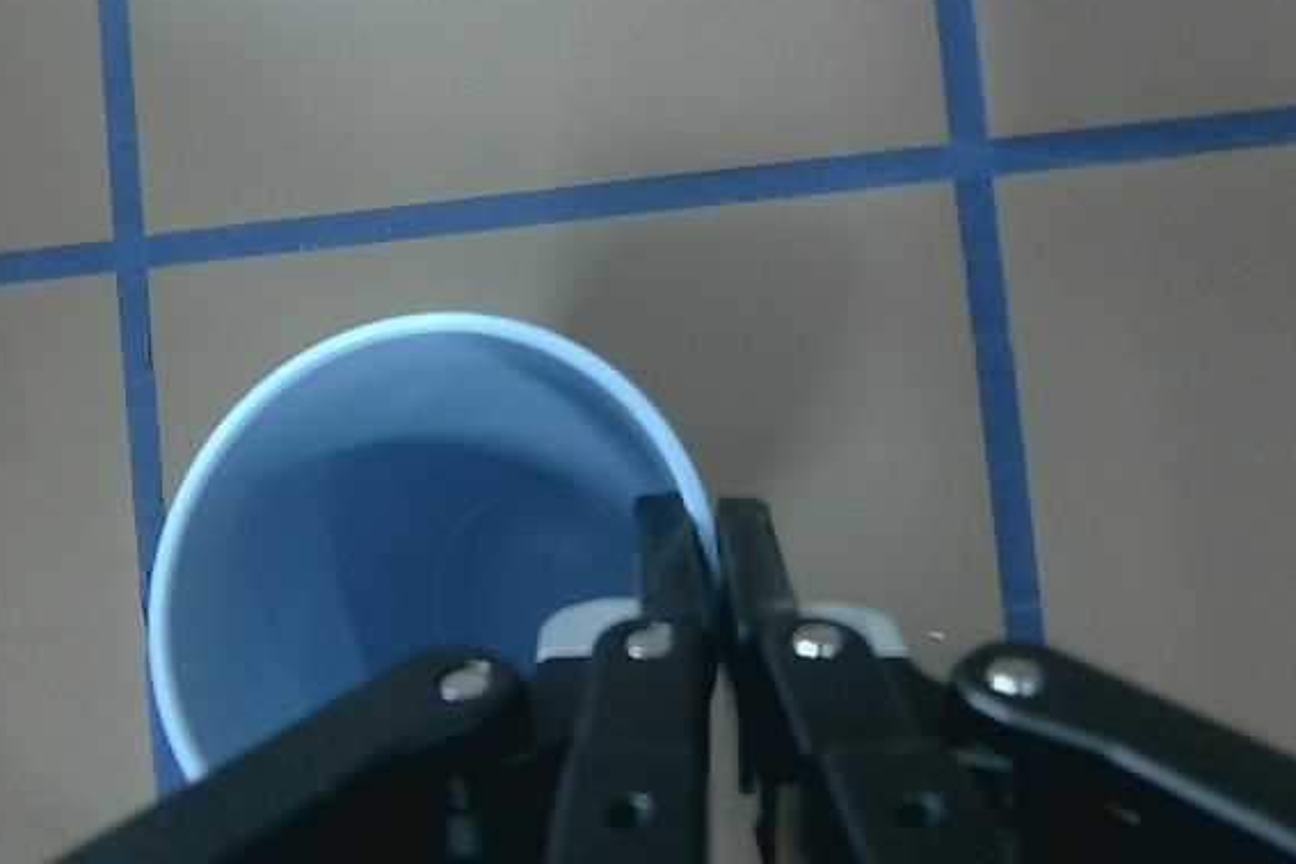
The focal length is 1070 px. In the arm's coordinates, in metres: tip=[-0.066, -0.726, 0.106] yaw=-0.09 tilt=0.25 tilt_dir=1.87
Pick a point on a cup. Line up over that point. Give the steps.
Cup: pixel (417, 542)
Where the gripper would land: (705, 571)
Error right in the image ≈ -0.064 m
Error up in the image ≈ -0.008 m, ignoring height (the point only appears above the landing spot because of the viewpoint)
Image right, in the arm's axes = (cos(yaw), sin(yaw)) = (cos(-0.09), sin(-0.09)) = (0.996, -0.090)
Image up, in the arm's axes = (-sin(yaw), cos(yaw)) = (0.090, 0.996)
Move = error right × image right + error up × image up = -0.064 × (0.996, -0.090) + (-0.008) × (0.090, 0.996) = (-0.064, -0.002) m
Goal = tip + move = (-0.066, -0.726) + (-0.064, -0.002) = (-0.130, -0.728) m
Length of the move = √((-0.064)² + (-0.002)²) = 0.064 m
Lined up before the move (within 0.02 m)? 0.064 ≥ 0.02, so no
